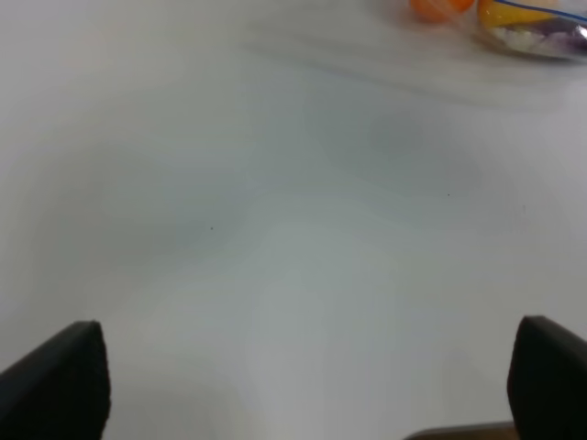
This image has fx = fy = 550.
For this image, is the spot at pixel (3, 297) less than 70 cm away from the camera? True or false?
True
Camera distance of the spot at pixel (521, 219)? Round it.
45 cm
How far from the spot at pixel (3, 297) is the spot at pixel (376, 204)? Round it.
28 cm
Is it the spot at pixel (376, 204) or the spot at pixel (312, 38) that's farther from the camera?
The spot at pixel (312, 38)
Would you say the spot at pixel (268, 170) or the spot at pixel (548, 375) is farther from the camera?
The spot at pixel (268, 170)
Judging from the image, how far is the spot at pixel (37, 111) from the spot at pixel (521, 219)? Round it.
42 cm
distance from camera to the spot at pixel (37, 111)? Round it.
48 cm
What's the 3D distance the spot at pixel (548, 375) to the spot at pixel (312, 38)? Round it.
51 cm
